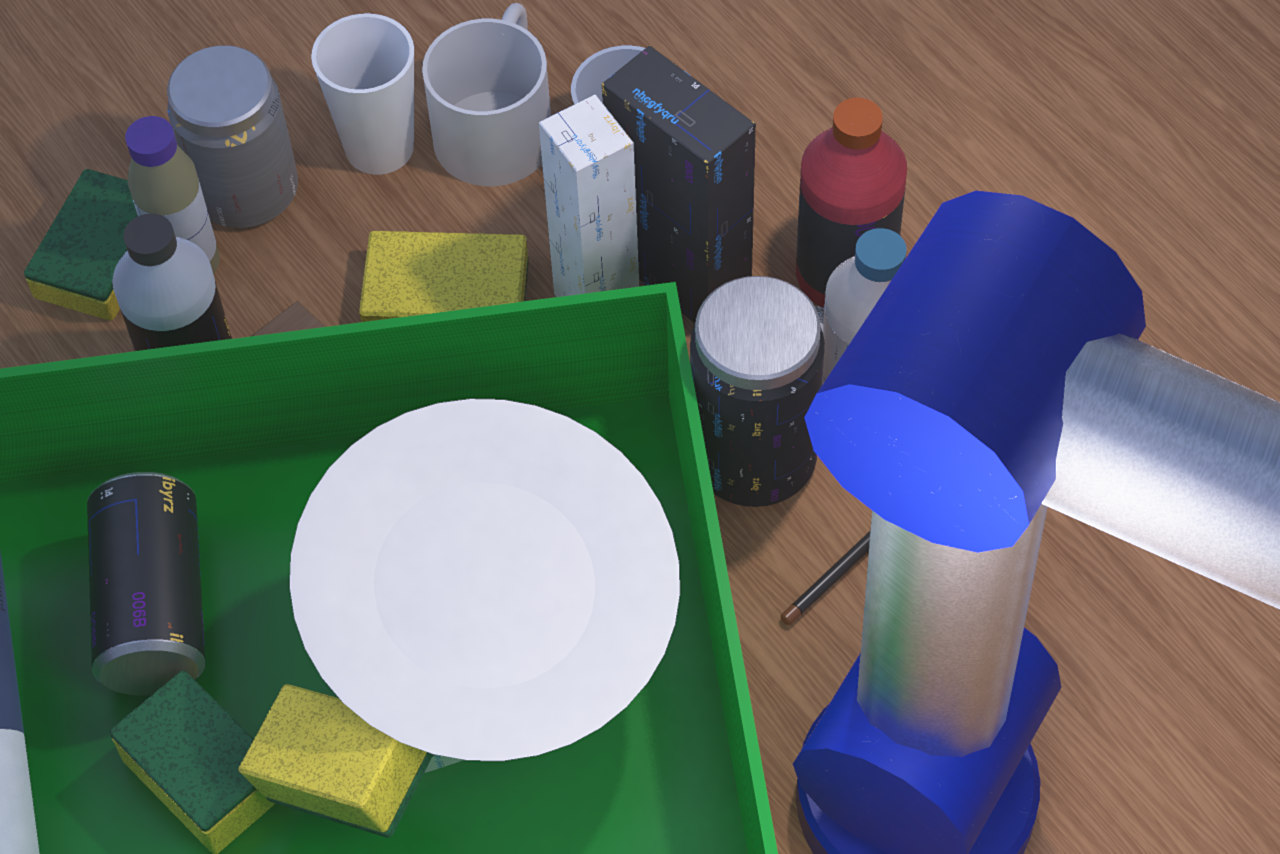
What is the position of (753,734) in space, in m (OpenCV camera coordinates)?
(0.062, 0.167, 1.386)

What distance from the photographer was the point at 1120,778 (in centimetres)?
149.7

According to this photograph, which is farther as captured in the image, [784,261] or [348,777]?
[784,261]

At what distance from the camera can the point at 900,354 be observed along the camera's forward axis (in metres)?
1.052

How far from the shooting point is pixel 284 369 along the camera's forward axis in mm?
1554

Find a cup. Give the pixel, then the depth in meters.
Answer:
(371, 112), 1.674 meters

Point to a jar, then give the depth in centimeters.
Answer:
(757, 387), 148.0 centimeters

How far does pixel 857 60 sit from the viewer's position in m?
1.786

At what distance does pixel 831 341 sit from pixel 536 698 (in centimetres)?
30.1

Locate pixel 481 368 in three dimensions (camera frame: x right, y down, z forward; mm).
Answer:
(-98, -36, 1583)

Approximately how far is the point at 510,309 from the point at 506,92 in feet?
0.940

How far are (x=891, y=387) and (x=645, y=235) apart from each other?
616mm

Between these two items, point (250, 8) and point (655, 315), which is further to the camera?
point (250, 8)

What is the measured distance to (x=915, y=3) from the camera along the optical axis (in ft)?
5.944

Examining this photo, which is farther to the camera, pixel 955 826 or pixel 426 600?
pixel 426 600

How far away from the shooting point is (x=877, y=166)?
156.9cm

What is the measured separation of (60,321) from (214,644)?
27.1 cm

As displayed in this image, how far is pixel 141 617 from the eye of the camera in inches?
58.67

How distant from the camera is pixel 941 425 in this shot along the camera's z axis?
1.039 meters
